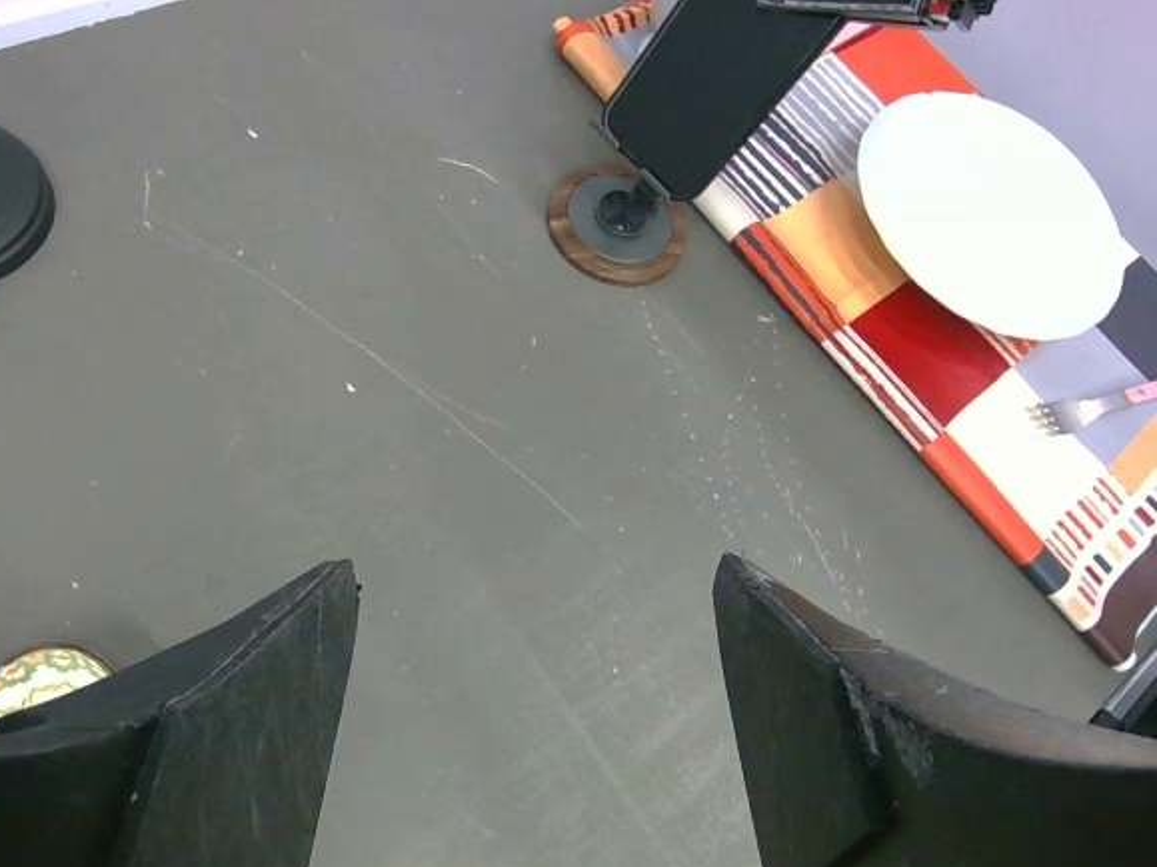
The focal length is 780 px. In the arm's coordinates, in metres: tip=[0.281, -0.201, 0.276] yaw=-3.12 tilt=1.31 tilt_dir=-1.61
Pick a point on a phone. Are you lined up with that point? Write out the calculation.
Phone: pixel (724, 58)
Where the gripper would land if it went straight down: (432, 734)
Error right in the image: about 0.124 m
Error up in the image: about 0.326 m
Image right, in the arm's axes = (cos(yaw), sin(yaw)) = (cos(-3.12), sin(-3.12)) = (-1.000, -0.022)
Image up, in the arm's axes = (-sin(yaw), cos(yaw)) = (0.022, -1.000)
Move = error right * image right + error up * image up = 0.124 * (-1.000, -0.022) + 0.326 * (0.022, -1.000) = (-0.117, -0.329) m
Target = tip + move = (0.281, -0.201) + (-0.117, -0.329) = (0.164, -0.530) m
Length of the move = sqrt((-0.117)^2 + (-0.329)^2) = 0.349 m
Lined up (within 0.02 m)? 0.349 >= 0.02, so no
